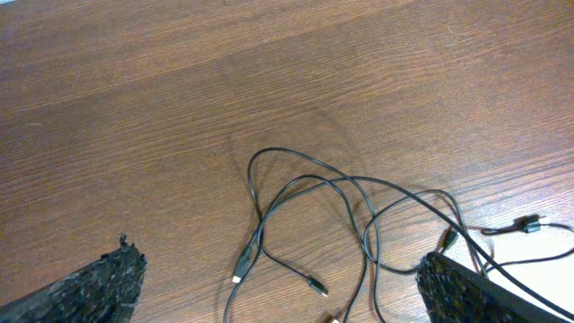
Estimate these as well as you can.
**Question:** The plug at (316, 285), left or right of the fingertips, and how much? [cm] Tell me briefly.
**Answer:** It comes to 3.2 cm right.

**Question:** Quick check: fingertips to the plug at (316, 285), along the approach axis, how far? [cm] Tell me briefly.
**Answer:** 15.6 cm more.

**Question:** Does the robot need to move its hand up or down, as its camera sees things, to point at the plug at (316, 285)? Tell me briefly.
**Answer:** Go down to aim at the plug at (316, 285).

